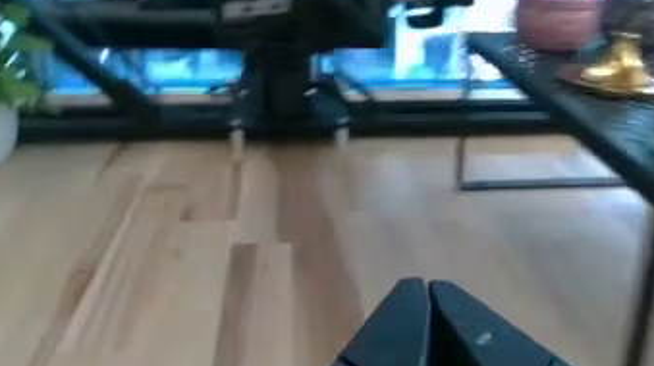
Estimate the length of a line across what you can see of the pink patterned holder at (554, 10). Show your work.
Physical size ≈ 6.1 cm
Opposite edges: (515, 18), (600, 21)
Apparent size = √((600 - 515)² + (21 - 18)²) = 85 px
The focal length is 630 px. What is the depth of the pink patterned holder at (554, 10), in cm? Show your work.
Distance = focal length · physical size / apparent size = 630 · 6.1 / 85 = 45.2 cm
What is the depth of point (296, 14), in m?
0.447
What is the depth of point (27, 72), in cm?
57.0
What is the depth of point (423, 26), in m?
0.504
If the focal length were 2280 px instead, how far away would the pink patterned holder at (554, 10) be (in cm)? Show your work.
Distance = focal length · physical size / apparent size = 2280 · 6.1 / 85 = 163.6 cm
